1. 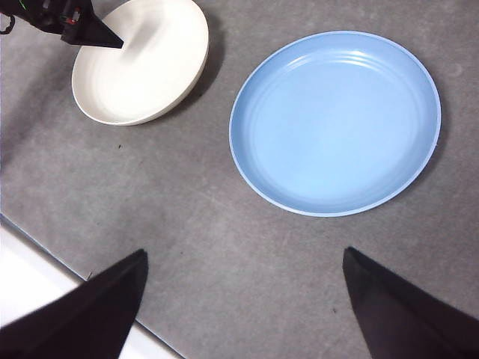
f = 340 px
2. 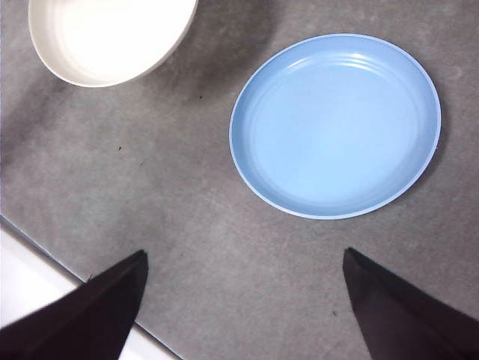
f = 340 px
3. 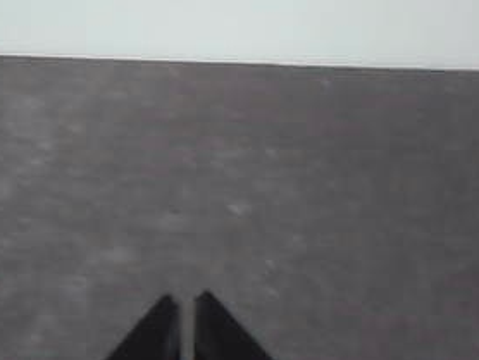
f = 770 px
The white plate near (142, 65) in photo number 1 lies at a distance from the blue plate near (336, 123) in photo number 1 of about 10.9 inches.
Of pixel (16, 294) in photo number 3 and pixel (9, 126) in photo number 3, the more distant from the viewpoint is pixel (9, 126) in photo number 3.
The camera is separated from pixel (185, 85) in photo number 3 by 27.1 inches.
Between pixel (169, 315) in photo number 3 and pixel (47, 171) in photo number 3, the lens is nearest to pixel (169, 315) in photo number 3.
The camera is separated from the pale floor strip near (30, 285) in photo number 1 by 15.6 inches.
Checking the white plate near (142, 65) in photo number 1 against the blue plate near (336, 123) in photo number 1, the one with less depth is the blue plate.
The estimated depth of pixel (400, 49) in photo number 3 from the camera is 28.4 inches.
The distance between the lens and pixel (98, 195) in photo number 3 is 20.0 inches.
